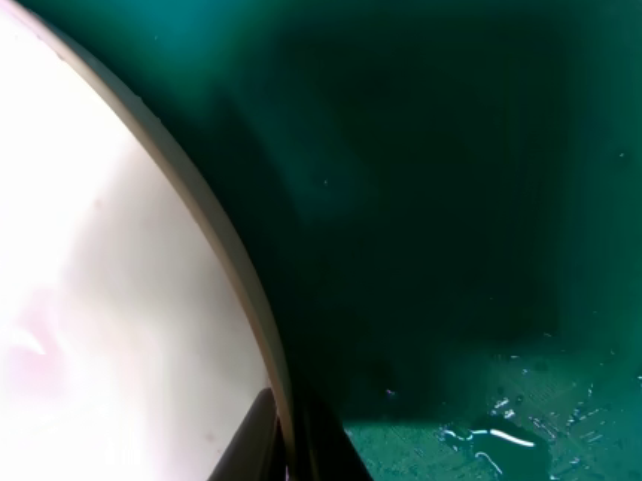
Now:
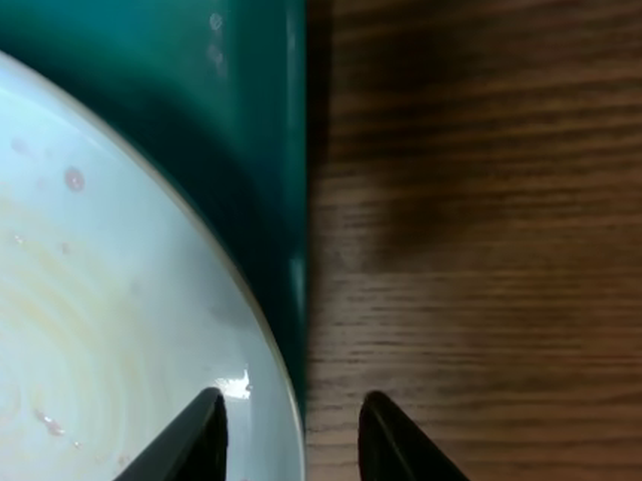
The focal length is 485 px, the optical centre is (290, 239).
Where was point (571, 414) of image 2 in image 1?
out of view
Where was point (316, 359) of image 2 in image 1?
out of view
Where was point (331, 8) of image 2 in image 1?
moved
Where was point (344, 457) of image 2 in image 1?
out of view
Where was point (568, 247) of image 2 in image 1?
out of view
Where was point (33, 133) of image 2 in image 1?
out of view
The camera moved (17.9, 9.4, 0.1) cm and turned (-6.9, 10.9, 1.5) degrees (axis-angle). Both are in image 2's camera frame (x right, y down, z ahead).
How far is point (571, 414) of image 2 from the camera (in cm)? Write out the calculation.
Match in image 1: out of view, so can't triangulate
Depth by eye ≈ 12.8 cm
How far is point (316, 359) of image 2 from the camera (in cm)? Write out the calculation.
Match in image 1: out of view, so can't triangulate
Depth by eye ≈ 13.0 cm
